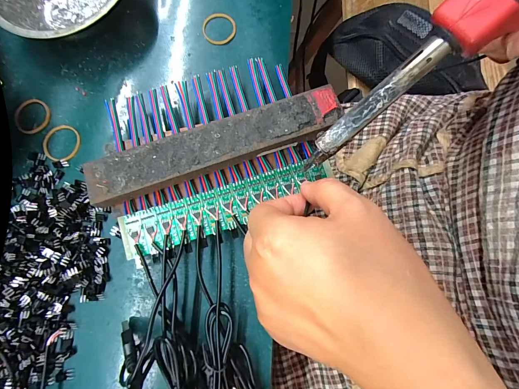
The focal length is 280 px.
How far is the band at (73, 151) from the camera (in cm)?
24.2
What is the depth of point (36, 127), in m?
0.25
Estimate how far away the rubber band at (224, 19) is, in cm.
26.2
